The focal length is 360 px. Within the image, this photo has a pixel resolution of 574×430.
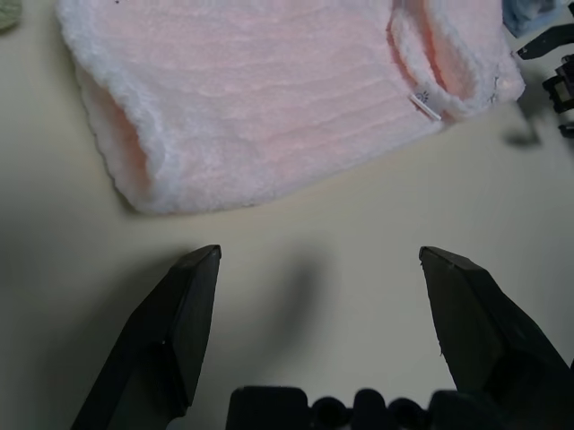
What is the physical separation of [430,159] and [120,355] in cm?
24.5

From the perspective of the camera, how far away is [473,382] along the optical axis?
0.09 metres

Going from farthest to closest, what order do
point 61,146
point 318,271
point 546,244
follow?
1. point 546,244
2. point 318,271
3. point 61,146

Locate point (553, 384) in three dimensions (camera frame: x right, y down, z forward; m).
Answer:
(0.051, 0.032, 0.067)

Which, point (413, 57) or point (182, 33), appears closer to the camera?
point (182, 33)

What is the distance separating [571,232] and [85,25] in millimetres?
430

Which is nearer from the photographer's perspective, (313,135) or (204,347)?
(204,347)

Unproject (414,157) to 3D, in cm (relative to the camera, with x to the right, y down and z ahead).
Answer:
(9.1, -4.5, 25.0)

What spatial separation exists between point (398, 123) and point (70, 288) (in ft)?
0.61

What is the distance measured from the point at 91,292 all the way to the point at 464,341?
12.1 centimetres

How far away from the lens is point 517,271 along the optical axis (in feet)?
0.90

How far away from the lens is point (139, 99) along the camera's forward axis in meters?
0.12

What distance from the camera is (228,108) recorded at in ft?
0.51

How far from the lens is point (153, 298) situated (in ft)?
0.28

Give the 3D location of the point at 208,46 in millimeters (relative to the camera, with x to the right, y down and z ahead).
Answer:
(-35, -78, 157)

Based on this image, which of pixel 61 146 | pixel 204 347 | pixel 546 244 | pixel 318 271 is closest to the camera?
pixel 204 347

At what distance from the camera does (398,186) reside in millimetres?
231

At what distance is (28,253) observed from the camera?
12.0cm

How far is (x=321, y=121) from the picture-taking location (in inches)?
7.13

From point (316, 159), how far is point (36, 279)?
124 mm

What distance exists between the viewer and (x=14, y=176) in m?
0.12

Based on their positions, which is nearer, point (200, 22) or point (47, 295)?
point (47, 295)

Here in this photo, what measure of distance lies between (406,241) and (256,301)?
0.362ft
